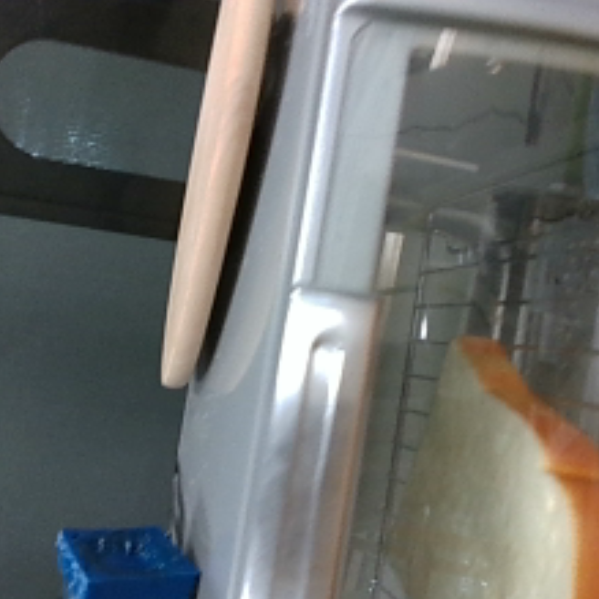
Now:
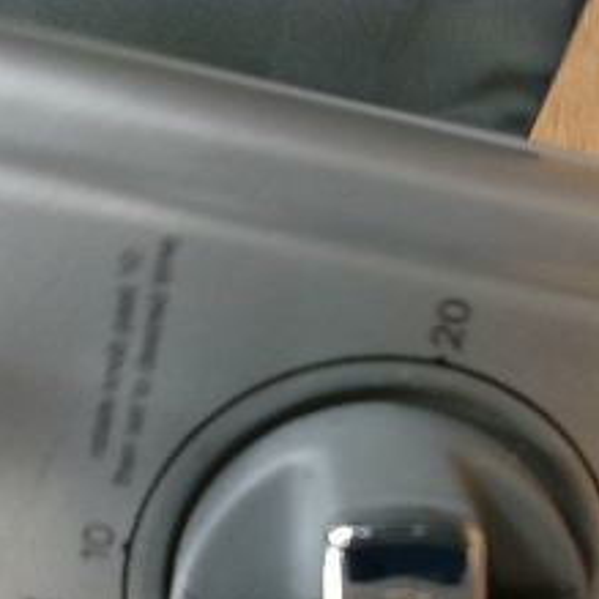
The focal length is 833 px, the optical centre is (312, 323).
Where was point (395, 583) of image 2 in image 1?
out of view
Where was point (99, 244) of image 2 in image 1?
out of view
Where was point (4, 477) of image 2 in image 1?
out of view
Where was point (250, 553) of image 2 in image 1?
out of view
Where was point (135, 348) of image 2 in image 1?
out of view
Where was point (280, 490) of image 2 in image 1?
out of view
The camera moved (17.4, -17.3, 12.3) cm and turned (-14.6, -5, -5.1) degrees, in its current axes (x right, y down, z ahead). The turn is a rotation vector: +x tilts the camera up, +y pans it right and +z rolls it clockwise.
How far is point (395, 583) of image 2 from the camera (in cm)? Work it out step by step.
Same point in image 1: out of view, so can't triangulate
Depth: about 6.0 cm
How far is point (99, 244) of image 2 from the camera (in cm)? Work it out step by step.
Same point in image 1: out of view, so can't triangulate
Depth: about 6.5 cm
